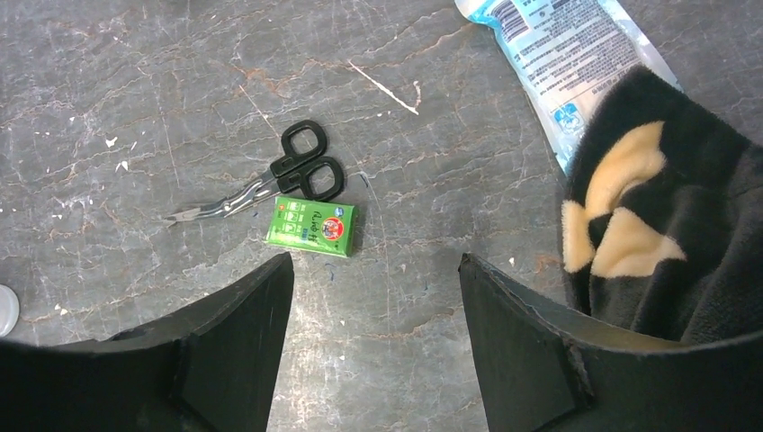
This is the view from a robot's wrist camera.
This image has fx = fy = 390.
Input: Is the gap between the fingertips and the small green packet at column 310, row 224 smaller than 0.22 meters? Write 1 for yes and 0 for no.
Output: 1
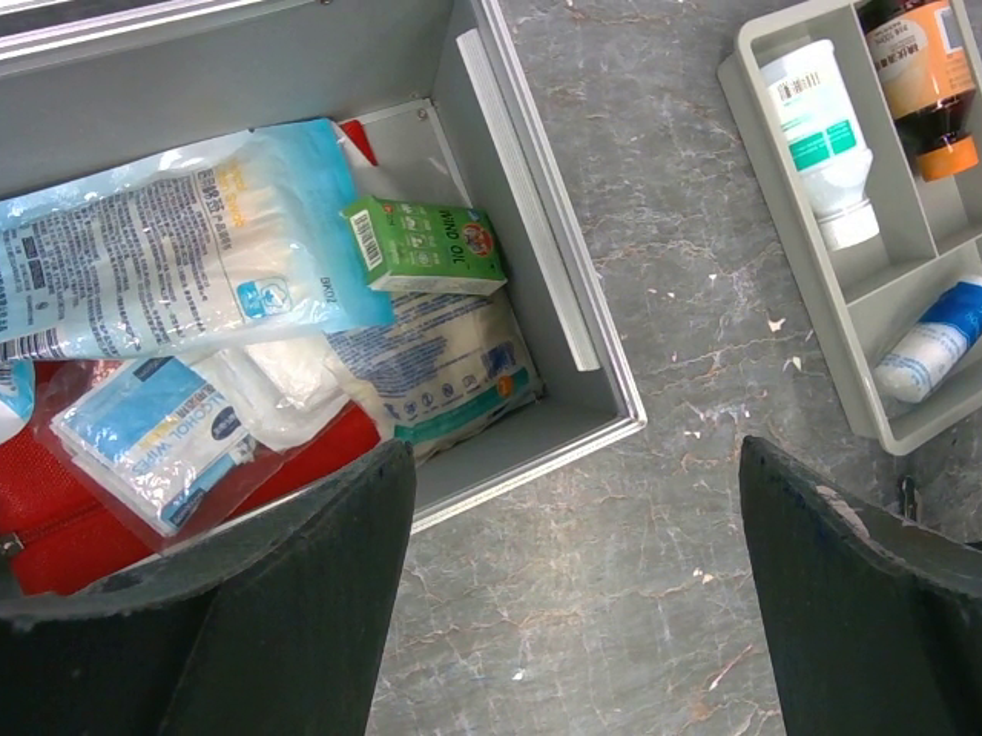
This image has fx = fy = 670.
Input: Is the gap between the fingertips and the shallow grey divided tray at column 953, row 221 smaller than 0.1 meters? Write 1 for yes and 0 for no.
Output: 0
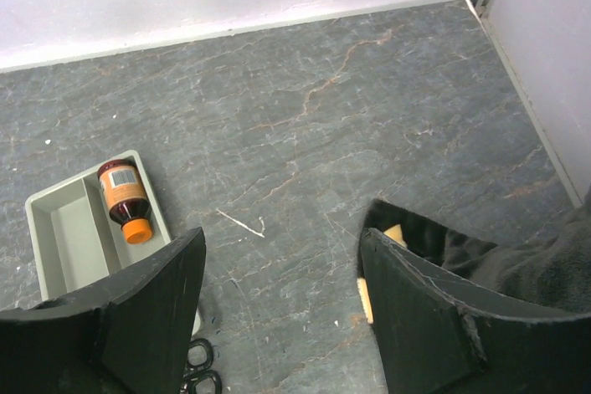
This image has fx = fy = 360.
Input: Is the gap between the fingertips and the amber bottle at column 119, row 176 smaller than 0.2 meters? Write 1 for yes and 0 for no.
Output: 0
